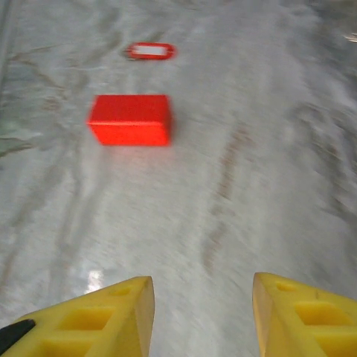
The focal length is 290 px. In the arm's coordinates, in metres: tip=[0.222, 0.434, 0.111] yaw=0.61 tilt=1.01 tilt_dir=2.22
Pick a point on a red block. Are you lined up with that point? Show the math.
Red block: at (130, 120)
Going straight down, the gripper lands at: (212, 322)
Gap right in the picture ≈ -0.054 m
Gap up in the picture ≈ 0.133 m
Picture right, in the arm's axes = (cos(yaw), sin(yaw)) = (cos(0.61), sin(0.61)) = (0.820, 0.573)
Picture up, in the arm's axes = (-sin(yaw), cos(yaw)) = (-0.573, 0.820)
Move = gap right × picture right + gap up × picture up = -0.054 × (0.820, 0.573) + 0.133 × (-0.573, 0.820) = (-0.120, 0.078) m
Target = tip + move = (0.222, 0.434) + (-0.120, 0.078) = (0.102, 0.512) m
Distance to move = √((-0.120)² + 0.078²) = 0.143 m
Lined up (within 0.02 m)? 0.143 ≥ 0.02, so no
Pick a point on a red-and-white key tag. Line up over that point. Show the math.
Red-and-white key tag: at (151, 50)
Going straight down, the gripper lands at: (212, 322)
Gap right in the picture ≈ -0.053 m
Gap up in the picture ≈ 0.248 m
Picture right, in the arm's axes = (cos(yaw), sin(yaw)) = (cos(0.61), sin(0.61)) = (0.820, 0.573)
Picture up, in the arm's axes = (-sin(yaw), cos(yaw)) = (-0.573, 0.820)
Move = gap right × picture right + gap up × picture up = -0.053 × (0.820, 0.573) + 0.248 × (-0.573, 0.820) = (-0.186, 0.173) m
Target = tip + move = (0.222, 0.434) + (-0.186, 0.173) = (0.036, 0.607) m
Distance to move = √((-0.186)² + 0.173²) = 0.254 m
Lined up to begin with (within 0.02 m)? 0.254 ≥ 0.02, so no
